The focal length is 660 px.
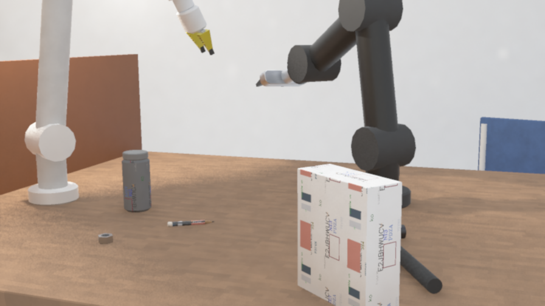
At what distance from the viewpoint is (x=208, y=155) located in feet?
7.186

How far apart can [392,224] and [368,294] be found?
10.2 cm

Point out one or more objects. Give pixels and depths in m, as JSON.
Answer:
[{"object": "nut", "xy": [105, 238], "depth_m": 1.262}, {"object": "box", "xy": [348, 235], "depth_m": 0.922}, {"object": "jar", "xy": [136, 181], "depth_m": 1.471}, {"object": "pencil", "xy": [188, 223], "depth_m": 1.379}]

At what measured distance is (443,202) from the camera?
1.556 metres

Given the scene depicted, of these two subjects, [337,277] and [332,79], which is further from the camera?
[332,79]

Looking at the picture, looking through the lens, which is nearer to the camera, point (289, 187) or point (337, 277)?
point (337, 277)

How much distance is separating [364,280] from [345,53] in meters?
0.869

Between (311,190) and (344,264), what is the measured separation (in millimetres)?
123

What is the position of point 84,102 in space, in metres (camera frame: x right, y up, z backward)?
(-0.562, 0.150, -1.977)

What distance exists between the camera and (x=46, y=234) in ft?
4.371

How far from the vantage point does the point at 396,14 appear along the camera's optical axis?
4.928 feet

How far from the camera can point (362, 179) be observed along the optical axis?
36.64 inches

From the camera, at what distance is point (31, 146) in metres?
1.565

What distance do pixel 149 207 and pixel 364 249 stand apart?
0.728m

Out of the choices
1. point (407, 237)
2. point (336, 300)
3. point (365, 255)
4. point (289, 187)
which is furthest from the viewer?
point (289, 187)

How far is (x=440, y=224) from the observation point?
1373 mm

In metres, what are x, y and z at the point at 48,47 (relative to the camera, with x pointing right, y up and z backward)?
(-0.519, 0.246, -1.528)

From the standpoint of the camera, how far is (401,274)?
3.576ft
